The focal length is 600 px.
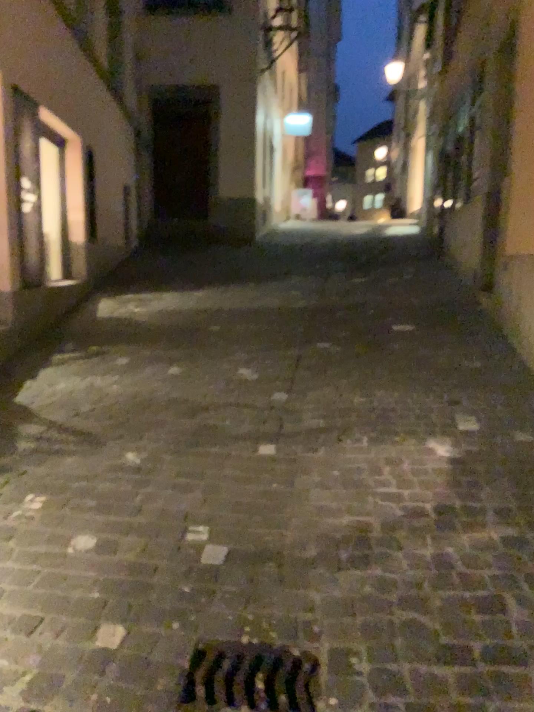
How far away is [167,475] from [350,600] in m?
1.09

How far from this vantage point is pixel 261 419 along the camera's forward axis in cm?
331

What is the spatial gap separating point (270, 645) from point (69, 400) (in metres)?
2.13

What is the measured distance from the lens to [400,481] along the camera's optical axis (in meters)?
2.61

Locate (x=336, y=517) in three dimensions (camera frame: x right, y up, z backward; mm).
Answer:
(280, -669, -2363)

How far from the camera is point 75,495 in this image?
98.2 inches

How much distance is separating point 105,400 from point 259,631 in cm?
199

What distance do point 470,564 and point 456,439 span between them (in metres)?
1.02

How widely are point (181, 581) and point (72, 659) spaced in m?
0.44

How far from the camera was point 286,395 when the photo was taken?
365 cm

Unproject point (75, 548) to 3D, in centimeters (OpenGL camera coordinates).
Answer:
(-69, -72, -214)

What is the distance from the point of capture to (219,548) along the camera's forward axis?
219cm

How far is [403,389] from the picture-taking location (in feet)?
12.1

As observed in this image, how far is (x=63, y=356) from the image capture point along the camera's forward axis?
14.0 ft

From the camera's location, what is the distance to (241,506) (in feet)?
8.07

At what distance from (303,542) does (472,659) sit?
730 mm

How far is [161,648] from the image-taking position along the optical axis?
1724 mm

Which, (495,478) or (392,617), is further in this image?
(495,478)

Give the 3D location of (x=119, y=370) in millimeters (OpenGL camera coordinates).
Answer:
(-985, -146, -4023)
